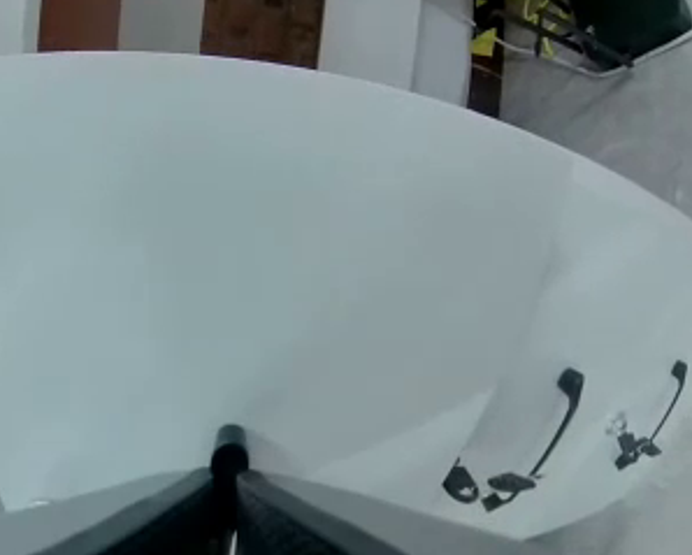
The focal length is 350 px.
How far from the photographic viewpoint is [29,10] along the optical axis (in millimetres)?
76

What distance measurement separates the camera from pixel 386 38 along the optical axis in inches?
20.23

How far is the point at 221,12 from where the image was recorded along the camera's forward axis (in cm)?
57.1

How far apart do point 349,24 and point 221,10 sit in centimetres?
28.6

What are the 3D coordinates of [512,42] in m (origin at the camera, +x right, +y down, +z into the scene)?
(0.379, -0.484, 0.695)

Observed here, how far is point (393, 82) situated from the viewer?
54.4cm

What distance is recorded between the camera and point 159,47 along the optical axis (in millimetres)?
406

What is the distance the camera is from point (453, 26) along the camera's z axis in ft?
2.233

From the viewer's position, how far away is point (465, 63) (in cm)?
71.0

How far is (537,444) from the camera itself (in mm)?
225

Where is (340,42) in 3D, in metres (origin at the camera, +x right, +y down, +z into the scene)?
(0.011, -0.350, 0.493)

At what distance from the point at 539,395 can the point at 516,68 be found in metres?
0.748

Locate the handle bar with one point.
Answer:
(231,449)
